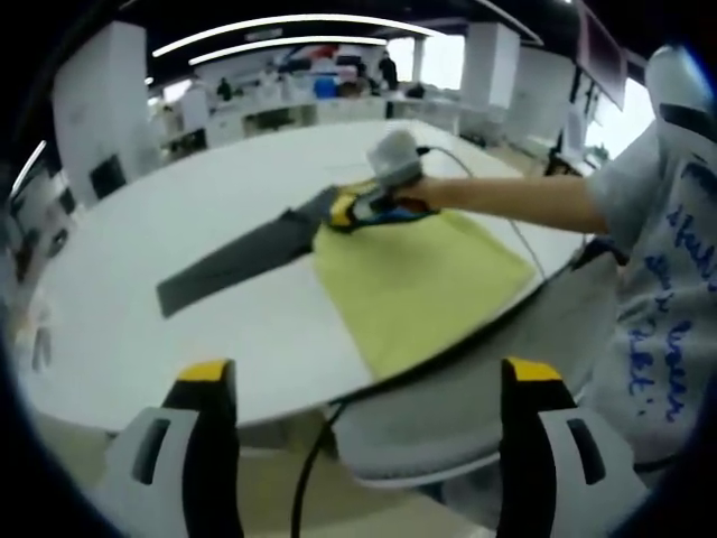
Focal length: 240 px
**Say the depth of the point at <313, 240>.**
Around 0.417 meters

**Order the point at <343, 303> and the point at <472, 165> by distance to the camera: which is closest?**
The point at <343, 303>

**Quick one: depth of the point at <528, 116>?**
Around 3.326 meters

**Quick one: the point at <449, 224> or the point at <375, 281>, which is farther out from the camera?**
The point at <449, 224>

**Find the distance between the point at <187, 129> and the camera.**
Around 1.584 meters

